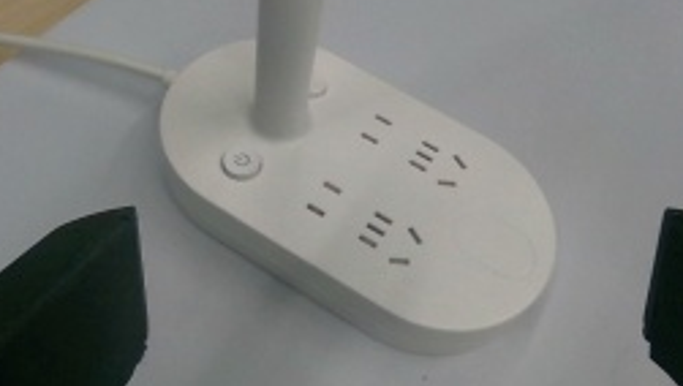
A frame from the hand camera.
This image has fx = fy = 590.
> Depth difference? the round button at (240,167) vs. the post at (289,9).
5cm
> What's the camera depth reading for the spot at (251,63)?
27cm
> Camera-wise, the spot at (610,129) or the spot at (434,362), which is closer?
the spot at (434,362)
